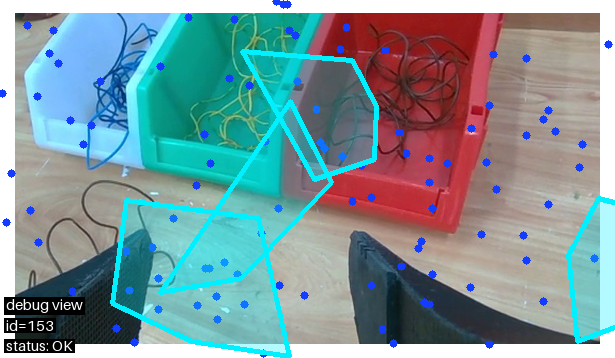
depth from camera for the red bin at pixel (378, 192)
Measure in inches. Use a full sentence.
The z-distance from the camera to the red bin at pixel (378, 192) is 12 inches.
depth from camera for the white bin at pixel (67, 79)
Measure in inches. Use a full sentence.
Looking through the camera, the white bin at pixel (67, 79) is about 16 inches away.
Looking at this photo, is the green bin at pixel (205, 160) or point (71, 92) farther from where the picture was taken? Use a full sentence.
Of the green bin at pixel (205, 160) and point (71, 92), the more remote from the camera is point (71, 92).
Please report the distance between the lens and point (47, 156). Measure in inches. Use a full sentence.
The distance between the lens and point (47, 156) is 17 inches.
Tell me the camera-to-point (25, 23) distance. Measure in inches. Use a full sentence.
The range from the camera to point (25, 23) is 22 inches.
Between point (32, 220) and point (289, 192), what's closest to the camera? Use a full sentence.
Of point (32, 220) and point (289, 192), the shallower in depth is point (289, 192).
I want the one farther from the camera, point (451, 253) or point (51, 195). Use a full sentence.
In terms of distance to the camera, between point (451, 253) and point (51, 195) the larger belongs to point (51, 195).
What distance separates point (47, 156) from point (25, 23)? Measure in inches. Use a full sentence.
A straight line from point (47, 156) to point (25, 23) would be 9 inches long.
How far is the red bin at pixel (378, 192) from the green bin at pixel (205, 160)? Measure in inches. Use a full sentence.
The real-world distance between the red bin at pixel (378, 192) and the green bin at pixel (205, 160) is approximately 5 inches.
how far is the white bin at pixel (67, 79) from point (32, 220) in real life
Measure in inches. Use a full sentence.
Point (32, 220) and the white bin at pixel (67, 79) sit about 5 inches from each other.
